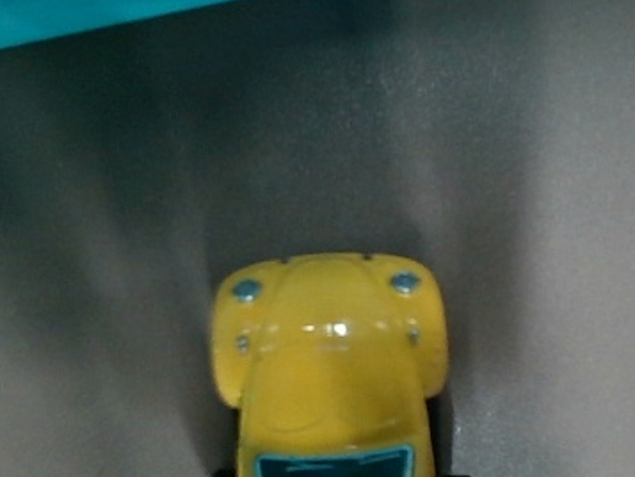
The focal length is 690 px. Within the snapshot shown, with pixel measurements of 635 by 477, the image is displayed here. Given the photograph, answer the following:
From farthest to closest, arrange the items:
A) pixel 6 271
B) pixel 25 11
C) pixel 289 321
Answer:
pixel 6 271
pixel 289 321
pixel 25 11

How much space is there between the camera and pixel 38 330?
0.161m

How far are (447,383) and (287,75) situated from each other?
78 mm

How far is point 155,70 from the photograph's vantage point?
0.149 meters

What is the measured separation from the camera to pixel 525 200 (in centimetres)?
15.1

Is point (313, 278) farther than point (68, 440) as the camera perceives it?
No

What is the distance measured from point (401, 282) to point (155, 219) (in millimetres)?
56

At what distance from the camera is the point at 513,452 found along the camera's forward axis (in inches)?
6.38

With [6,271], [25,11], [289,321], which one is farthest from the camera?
[6,271]

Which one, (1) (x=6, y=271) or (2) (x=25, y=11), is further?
(1) (x=6, y=271)

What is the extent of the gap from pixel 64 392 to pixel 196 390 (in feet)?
0.099

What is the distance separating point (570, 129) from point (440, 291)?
0.150ft

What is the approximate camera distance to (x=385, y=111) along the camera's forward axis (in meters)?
0.148

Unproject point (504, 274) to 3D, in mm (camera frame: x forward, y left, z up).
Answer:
(154, -43, -8)

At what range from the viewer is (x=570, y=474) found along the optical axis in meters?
0.162

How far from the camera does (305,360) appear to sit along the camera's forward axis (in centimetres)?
13.6

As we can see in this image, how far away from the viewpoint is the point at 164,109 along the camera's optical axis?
5.93 inches

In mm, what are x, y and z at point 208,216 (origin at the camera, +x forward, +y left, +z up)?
(155, 23, 5)

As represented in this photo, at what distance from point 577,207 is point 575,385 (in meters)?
0.043

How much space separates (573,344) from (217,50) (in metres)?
0.103

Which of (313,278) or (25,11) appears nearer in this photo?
(25,11)

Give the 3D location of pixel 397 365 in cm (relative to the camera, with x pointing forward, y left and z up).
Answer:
(13.6, -1.6, -2.5)

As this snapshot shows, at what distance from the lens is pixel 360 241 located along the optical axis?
155 mm
